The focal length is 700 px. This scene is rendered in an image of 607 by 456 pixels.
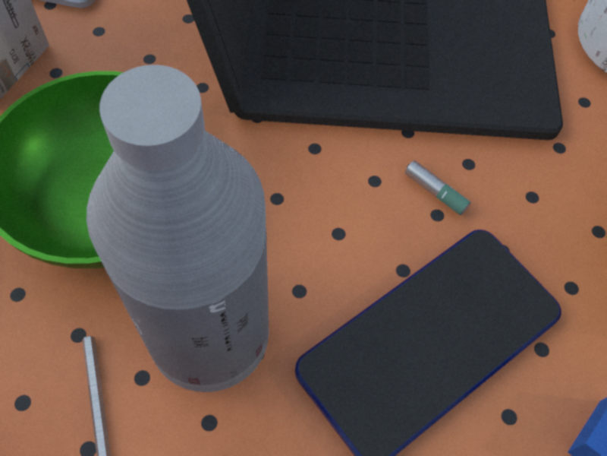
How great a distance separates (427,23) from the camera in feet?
1.604

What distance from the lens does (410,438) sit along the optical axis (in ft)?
1.189

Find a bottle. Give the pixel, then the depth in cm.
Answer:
(181, 232), 23.7 cm

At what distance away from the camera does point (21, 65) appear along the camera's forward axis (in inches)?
18.35

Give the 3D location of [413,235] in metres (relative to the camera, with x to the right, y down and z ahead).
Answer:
(0.067, 0.004, 0.426)

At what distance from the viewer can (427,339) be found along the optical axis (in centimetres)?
38.8

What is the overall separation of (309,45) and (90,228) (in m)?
0.264

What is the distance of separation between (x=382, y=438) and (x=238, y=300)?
0.129m

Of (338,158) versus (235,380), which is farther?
(338,158)

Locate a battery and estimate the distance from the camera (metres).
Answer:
[437,188], 0.431 metres

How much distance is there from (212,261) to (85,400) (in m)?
0.171

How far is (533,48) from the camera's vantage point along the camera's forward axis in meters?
0.483

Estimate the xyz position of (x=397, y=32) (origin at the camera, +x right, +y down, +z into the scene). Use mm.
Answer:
(65, -135, 484)

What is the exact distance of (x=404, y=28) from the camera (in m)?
0.486

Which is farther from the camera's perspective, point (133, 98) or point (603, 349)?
point (603, 349)

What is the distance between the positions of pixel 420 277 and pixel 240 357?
0.120 metres

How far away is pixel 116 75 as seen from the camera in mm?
422

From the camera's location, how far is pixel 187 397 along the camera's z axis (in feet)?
1.235

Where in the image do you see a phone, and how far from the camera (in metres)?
(426,345), 0.386 metres

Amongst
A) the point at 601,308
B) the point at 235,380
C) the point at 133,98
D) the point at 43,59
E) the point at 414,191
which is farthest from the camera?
the point at 43,59
